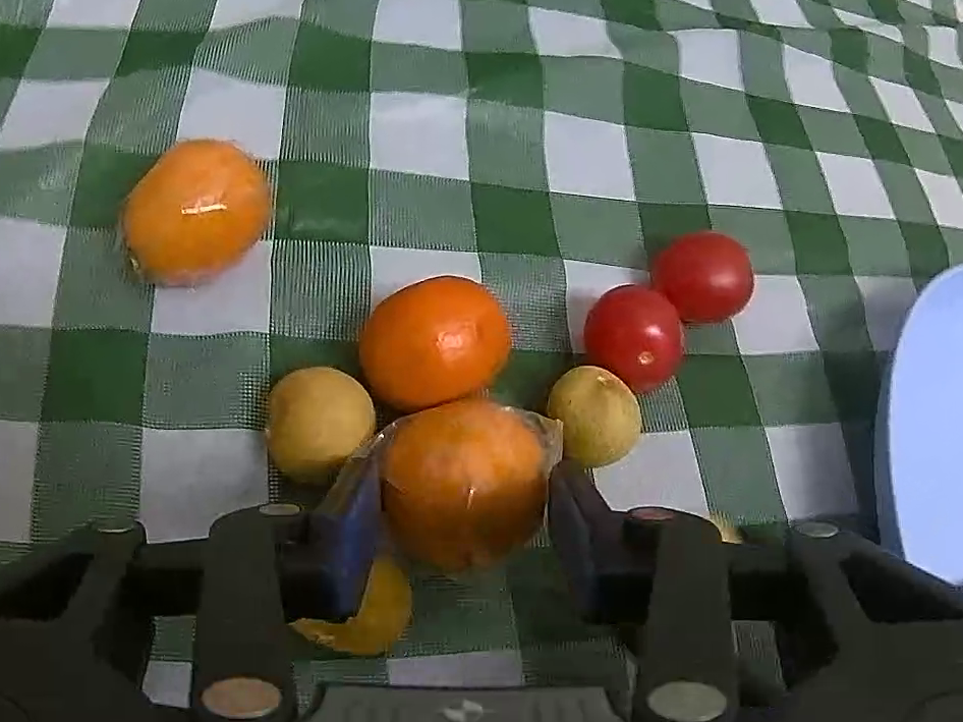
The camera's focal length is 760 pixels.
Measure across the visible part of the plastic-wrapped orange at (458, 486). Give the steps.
True span ≈ 3.6 cm
Endpoints: (435, 571), (484, 397)
Span in the image = √((484 − 435)² + (571 − 397)²) = 181 px
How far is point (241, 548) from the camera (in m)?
0.09
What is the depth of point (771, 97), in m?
0.30
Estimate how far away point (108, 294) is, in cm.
19.3
